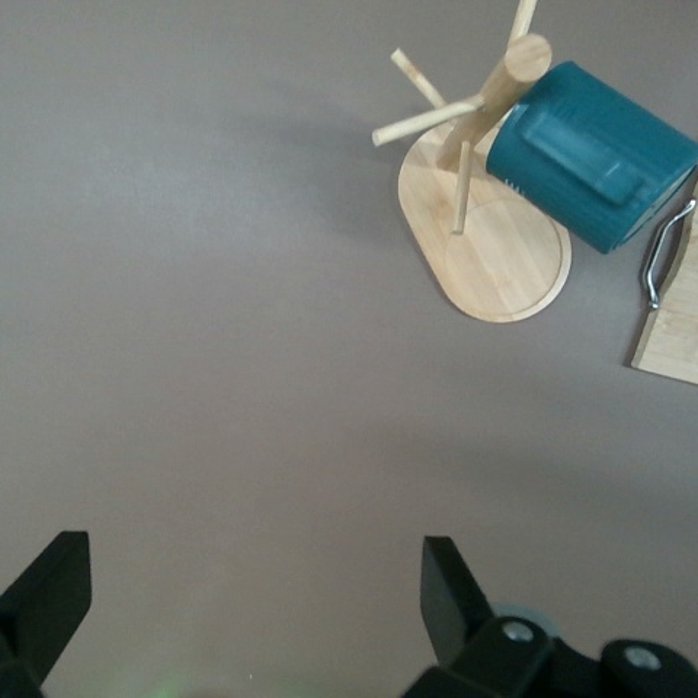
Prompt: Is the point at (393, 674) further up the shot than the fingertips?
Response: no

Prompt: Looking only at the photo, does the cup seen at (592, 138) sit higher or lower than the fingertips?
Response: higher

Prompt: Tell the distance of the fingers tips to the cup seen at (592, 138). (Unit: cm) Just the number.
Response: 29.6

